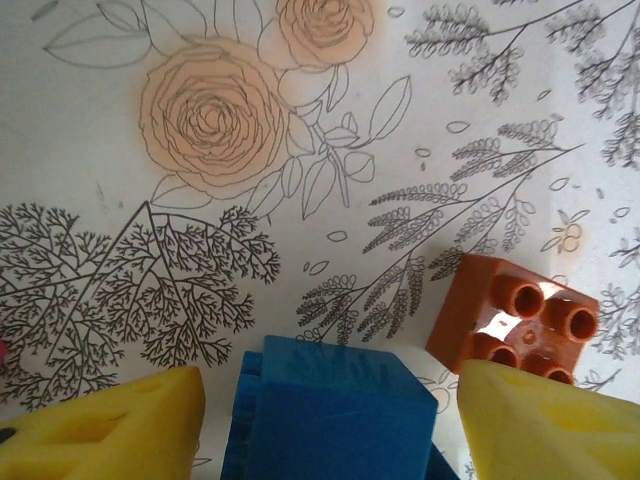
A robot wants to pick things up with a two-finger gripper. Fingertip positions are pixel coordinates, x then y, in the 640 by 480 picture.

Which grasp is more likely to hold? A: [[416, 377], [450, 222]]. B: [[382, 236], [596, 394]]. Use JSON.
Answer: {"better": "B", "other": "slips"}

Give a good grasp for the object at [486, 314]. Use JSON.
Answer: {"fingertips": [[471, 387], [535, 236]]}

